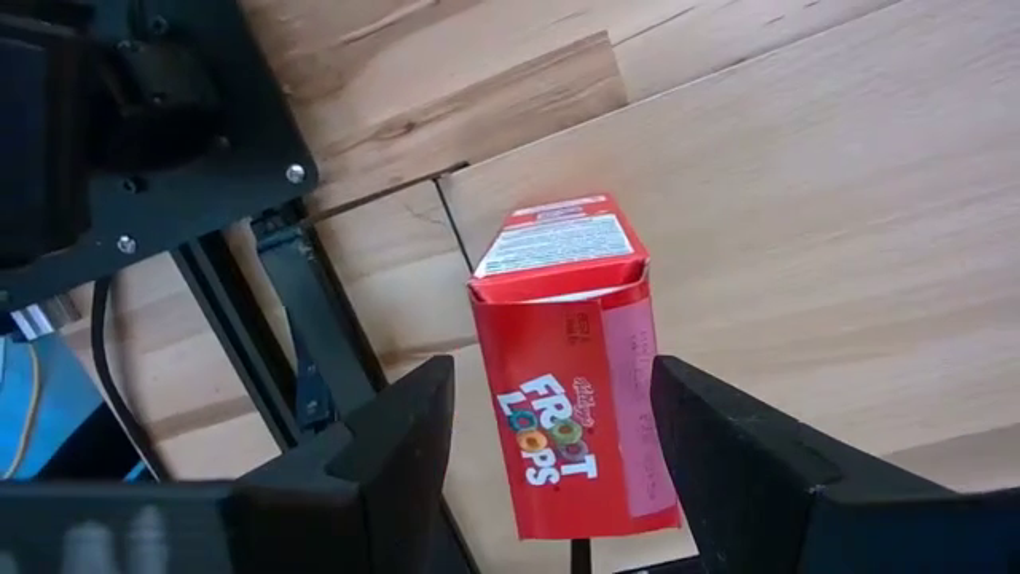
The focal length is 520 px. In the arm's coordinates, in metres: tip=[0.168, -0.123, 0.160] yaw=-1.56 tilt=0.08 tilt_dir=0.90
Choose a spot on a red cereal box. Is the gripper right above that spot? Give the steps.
Red cereal box: pixel (569, 383)
Spot straight below the gripper: (560, 375)
Offset right in the picture ≈ 0.003 m
Offset up in the picture ≈ -0.002 m
Picture right, in the arm's axes = (cos(yaw), sin(yaw)) = (cos(-1.56), sin(-1.56)) = (0.011, -1.000)
Picture up, in the arm's axes = (-sin(yaw), cos(yaw)) = (1.000, 0.011)
Move = offset right × picture right + offset up × picture up = 0.003 × (0.011, -1.000) + (-0.002) × (1.000, 0.011) = (-0.002, -0.003) m
Target = tip + move = (0.168, -0.123) + (-0.002, -0.003) = (0.166, -0.126) m
Length of the move = √((-0.002)² + (-0.003)²) = 0.004 m
Lined up (within 0.02 m)? 0.004 < 0.02, so yes
